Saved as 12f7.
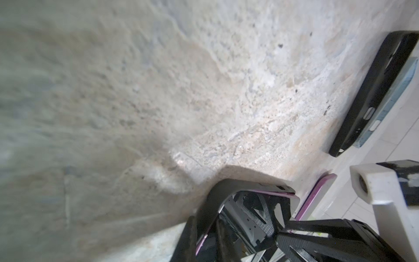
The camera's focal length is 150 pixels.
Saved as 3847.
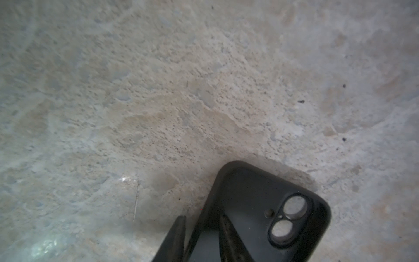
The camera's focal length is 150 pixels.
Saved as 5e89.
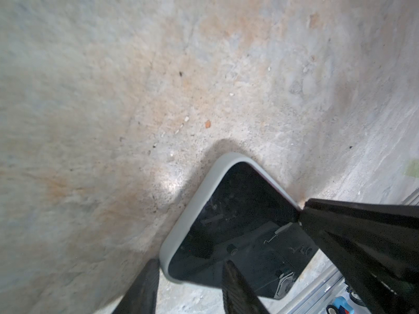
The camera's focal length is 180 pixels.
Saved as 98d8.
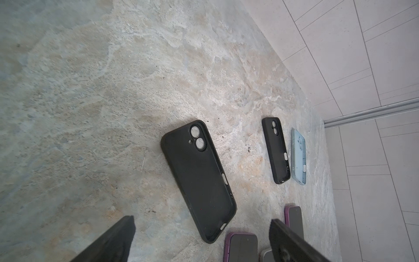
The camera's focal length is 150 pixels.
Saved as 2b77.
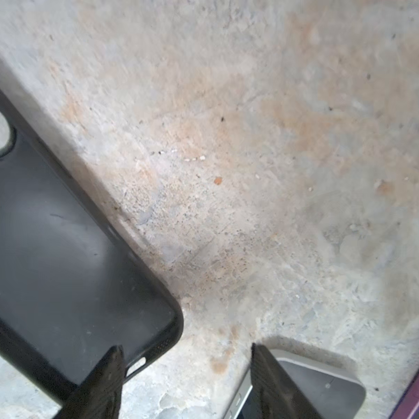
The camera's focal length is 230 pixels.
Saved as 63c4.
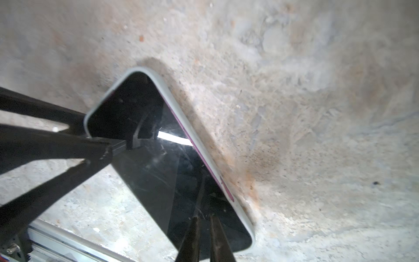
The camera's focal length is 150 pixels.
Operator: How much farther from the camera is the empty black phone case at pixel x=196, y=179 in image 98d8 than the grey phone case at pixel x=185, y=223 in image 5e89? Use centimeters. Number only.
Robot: 11.8
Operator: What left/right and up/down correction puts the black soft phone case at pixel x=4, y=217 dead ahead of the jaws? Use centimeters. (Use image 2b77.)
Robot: left 7.6, up 4.5
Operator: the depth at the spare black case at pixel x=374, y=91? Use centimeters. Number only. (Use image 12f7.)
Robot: 18.9
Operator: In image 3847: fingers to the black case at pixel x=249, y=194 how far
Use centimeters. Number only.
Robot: 3.6
